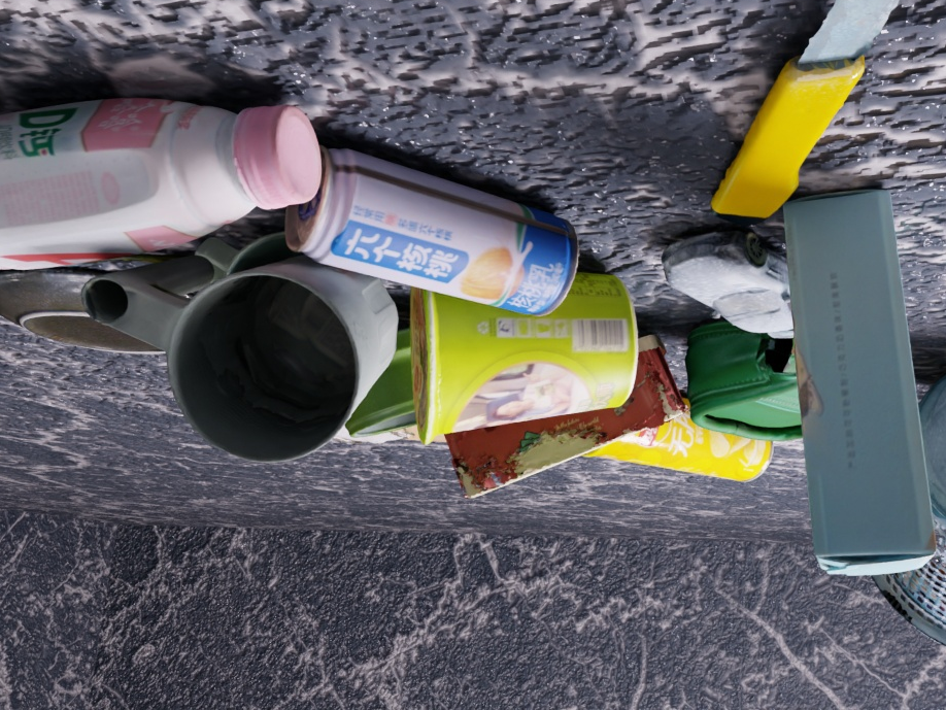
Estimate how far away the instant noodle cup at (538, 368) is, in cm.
55.8
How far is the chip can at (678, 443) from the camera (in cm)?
86.9
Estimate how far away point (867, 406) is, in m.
0.426
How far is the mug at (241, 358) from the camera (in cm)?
44.6
